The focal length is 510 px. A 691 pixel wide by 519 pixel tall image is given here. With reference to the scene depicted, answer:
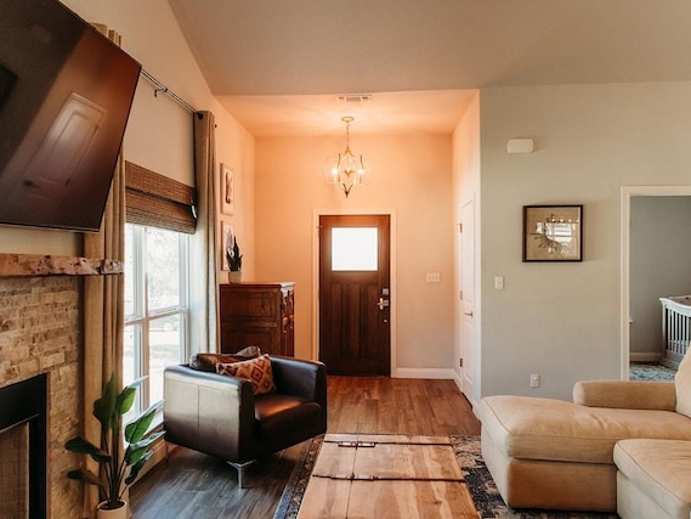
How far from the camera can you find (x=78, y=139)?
229 centimetres

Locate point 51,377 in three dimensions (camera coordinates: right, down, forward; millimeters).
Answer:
(-1411, 565, 2396)

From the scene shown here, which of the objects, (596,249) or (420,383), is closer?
(596,249)

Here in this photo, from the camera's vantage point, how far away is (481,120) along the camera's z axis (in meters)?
4.65

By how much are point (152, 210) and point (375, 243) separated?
3353 millimetres

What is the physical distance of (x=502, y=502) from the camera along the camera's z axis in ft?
9.91

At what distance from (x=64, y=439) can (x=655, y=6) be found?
4796 millimetres

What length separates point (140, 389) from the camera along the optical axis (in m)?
3.62

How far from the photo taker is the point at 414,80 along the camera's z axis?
4580mm

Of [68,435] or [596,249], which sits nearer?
[68,435]

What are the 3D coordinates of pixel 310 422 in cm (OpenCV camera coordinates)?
(-25, 115, 357)

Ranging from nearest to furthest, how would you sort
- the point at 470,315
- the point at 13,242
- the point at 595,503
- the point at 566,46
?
the point at 13,242
the point at 595,503
the point at 566,46
the point at 470,315

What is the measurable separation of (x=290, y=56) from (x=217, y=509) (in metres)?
3.49

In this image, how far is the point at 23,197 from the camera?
2059 millimetres

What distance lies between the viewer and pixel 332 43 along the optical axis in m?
4.18

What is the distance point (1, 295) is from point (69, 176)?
1.96 feet

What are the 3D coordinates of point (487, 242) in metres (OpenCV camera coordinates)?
(1.29, -0.15, 4.64)

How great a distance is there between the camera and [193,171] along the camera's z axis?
14.1 ft

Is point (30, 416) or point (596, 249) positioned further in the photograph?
point (596, 249)

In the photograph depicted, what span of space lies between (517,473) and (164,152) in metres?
3.18

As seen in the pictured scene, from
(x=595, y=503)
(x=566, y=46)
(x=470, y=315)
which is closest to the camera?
(x=595, y=503)

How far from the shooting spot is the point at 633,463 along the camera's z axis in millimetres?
2575

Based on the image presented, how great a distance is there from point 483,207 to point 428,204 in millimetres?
1627
